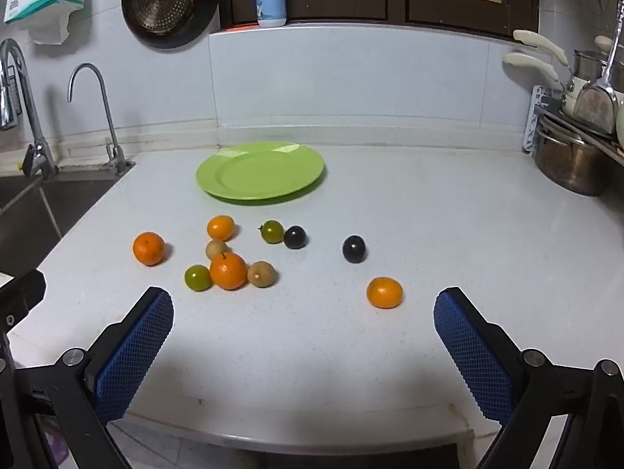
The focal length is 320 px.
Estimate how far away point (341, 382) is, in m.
0.228
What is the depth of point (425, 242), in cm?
37.9
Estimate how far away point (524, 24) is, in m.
0.545
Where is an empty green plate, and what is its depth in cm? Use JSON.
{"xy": [259, 170], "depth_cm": 55.7}
